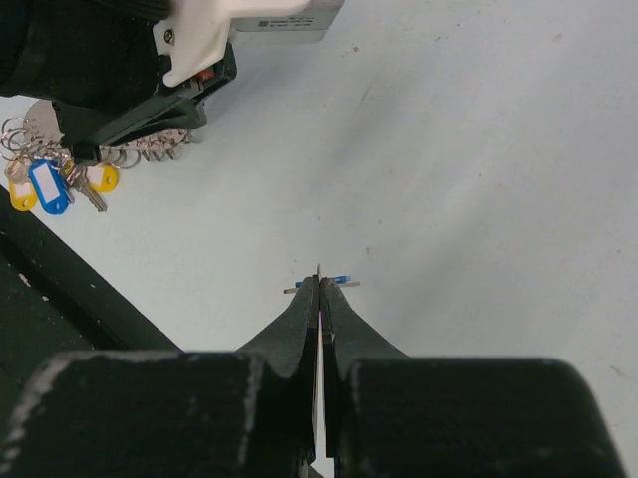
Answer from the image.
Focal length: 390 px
the spot at pixel <508, 22> distance from lens	258 mm
viewer distance to the spot at pixel <280, 205>	274 mm
the spot at pixel <461, 189> camera depth	252 mm
the spot at pixel <444, 317> vs the spot at pixel <464, 387> farther	the spot at pixel <444, 317>
range to the spot at pixel <611, 116>	239 mm
the spot at pixel <473, 19> camera range	263 mm
